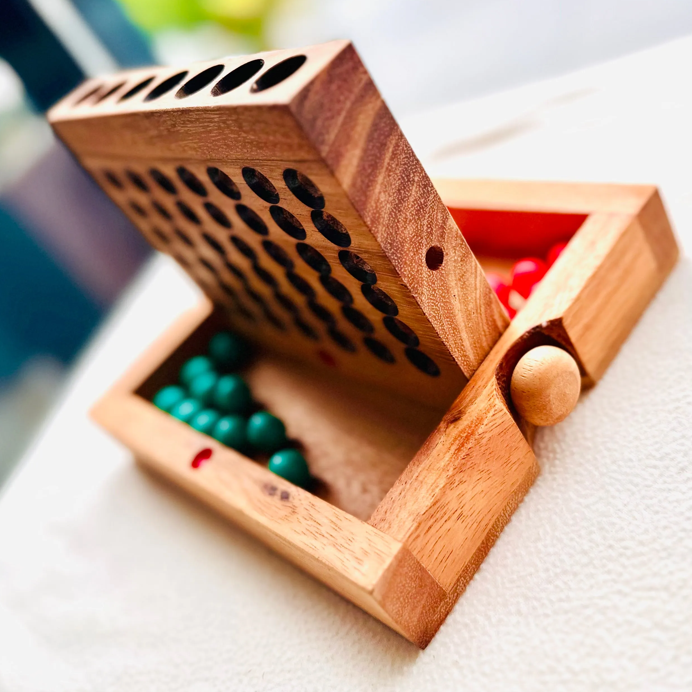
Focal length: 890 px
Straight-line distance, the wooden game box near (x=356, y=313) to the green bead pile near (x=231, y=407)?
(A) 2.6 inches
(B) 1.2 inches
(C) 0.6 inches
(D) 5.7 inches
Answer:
A
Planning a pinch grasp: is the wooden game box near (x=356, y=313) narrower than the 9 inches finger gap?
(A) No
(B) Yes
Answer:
B
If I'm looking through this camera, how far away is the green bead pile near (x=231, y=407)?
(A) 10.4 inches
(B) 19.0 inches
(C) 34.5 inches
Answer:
A
